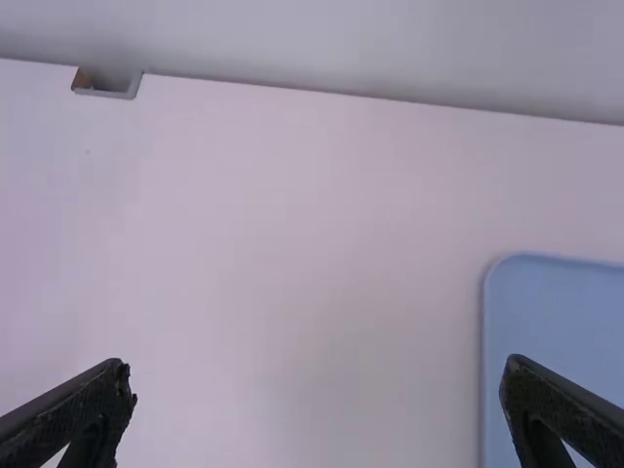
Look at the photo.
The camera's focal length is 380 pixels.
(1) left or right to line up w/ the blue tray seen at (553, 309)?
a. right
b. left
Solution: a
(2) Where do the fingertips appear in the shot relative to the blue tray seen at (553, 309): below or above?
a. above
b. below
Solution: b
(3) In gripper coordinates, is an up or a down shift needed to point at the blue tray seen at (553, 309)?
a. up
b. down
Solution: b
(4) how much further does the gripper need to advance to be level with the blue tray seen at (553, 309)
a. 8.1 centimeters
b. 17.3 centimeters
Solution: b
